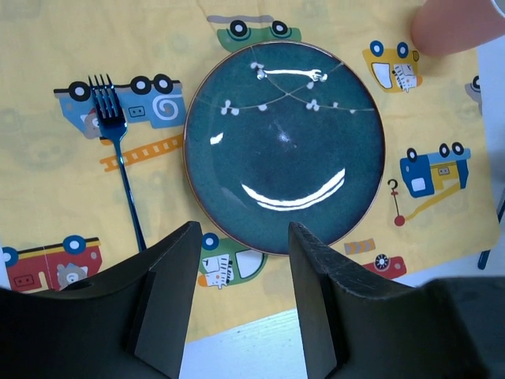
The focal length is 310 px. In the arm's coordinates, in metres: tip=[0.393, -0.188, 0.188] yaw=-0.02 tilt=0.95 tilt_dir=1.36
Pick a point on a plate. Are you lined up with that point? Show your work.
Plate: pixel (285, 146)
Where the gripper would land, going straight down: (209, 216)
Offset right in the picture: about 0.082 m
Offset up in the picture: about 0.073 m
Picture right, in the arm's axes = (cos(yaw), sin(yaw)) = (cos(-0.02), sin(-0.02)) = (1.000, -0.020)
Picture up, in the arm's axes = (-sin(yaw), cos(yaw)) = (0.020, 1.000)
Move = offset right * picture right + offset up * picture up = 0.082 * (1.000, -0.020) + 0.073 * (0.020, 1.000) = (0.083, 0.071) m
New position = tip + move = (0.393, -0.188) + (0.083, 0.071) = (0.476, -0.117) m
Length of the move = sqrt(0.083^2 + 0.071^2) = 0.109 m
Lined up (within 0.02 m)? 0.109 >= 0.02, so no
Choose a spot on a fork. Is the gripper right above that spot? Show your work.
Fork: pixel (113, 124)
Where the gripper would land, going straight down: (209, 216)
Offset right in the picture: about -0.088 m
Offset up in the picture: about 0.087 m
Picture right, in the arm's axes = (cos(yaw), sin(yaw)) = (cos(-0.02), sin(-0.02)) = (1.000, -0.020)
Picture up, in the arm's axes = (-sin(yaw), cos(yaw)) = (0.020, 1.000)
Move = offset right * picture right + offset up * picture up = -0.088 * (1.000, -0.020) + 0.087 * (0.020, 1.000) = (-0.086, 0.089) m
New position = tip + move = (0.393, -0.188) + (-0.086, 0.089) = (0.307, -0.099) m
Length of the move = sqrt((-0.086)^2 + 0.089^2) = 0.124 m
Lined up (within 0.02 m)? 0.124 >= 0.02, so no
